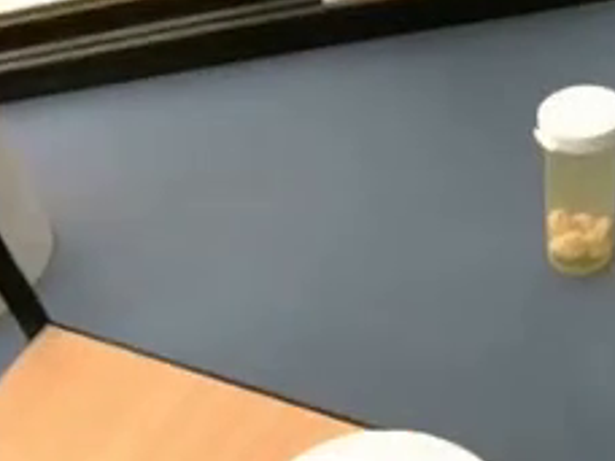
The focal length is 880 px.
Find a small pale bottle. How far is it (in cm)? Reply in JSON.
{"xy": [581, 114], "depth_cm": 27.0}
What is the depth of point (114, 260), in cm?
37.6
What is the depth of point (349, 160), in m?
0.382
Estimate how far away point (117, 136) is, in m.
0.438
